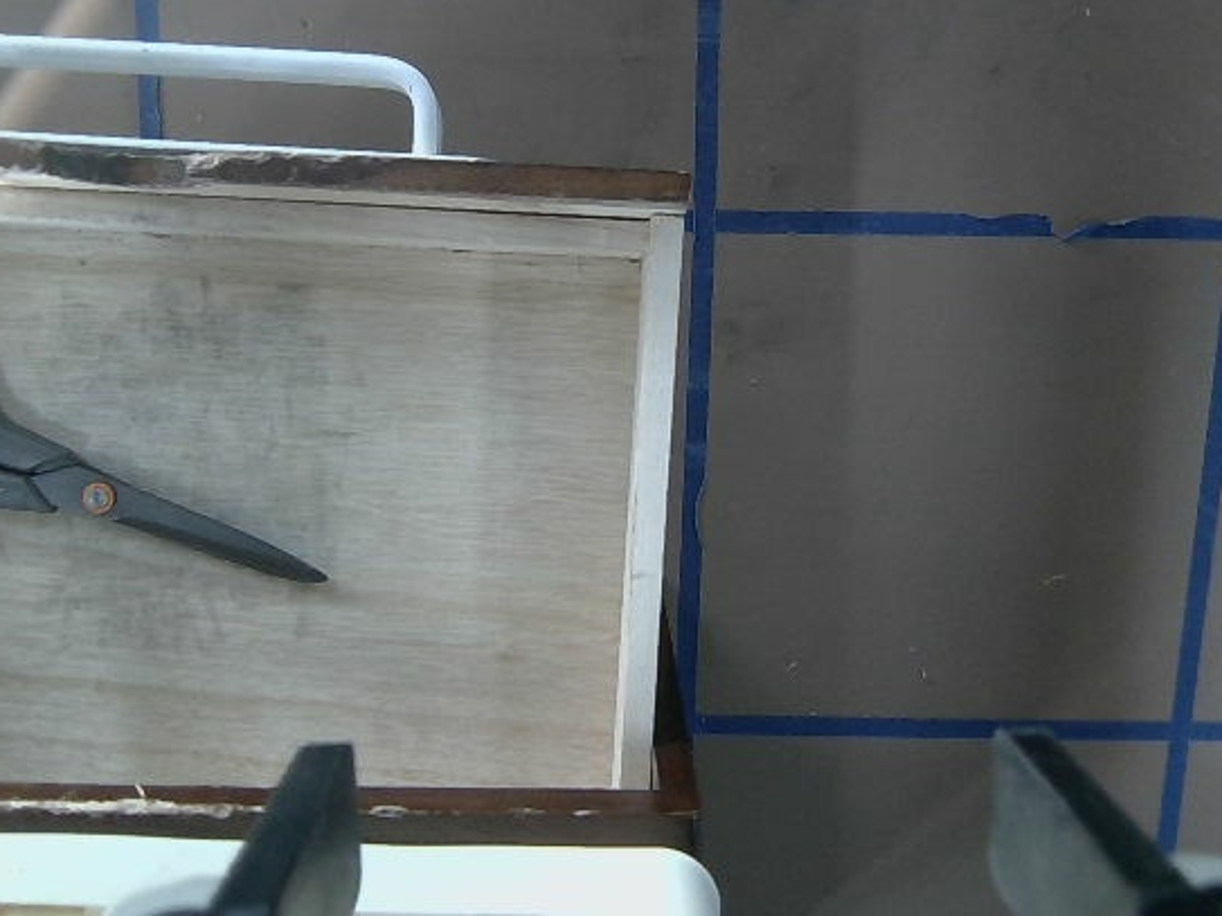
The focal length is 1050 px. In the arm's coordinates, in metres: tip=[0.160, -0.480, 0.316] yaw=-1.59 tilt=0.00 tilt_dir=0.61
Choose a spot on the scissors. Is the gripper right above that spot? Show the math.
Scissors: at (23, 478)
Where the gripper would land: (635, 518)
Error right in the picture ≈ -0.205 m
Error up in the picture ≈ 0.010 m
Picture right, in the arm's axes = (cos(yaw), sin(yaw)) = (cos(-1.59), sin(-1.59)) = (-0.019, -1.000)
Picture up, in the arm's axes = (-sin(yaw), cos(yaw)) = (1.000, -0.019)
Move = error right · picture right + error up · picture up = -0.205 · (-0.019, -1.000) + 0.010 · (1.000, -0.019) = (0.014, 0.205) m
Target = tip + move = (0.160, -0.480) + (0.014, 0.205) = (0.174, -0.275) m
Length of the move = √(0.014² + 0.205²) = 0.205 m
Lined up (within 0.02 m)? 0.205 ≥ 0.02, so no
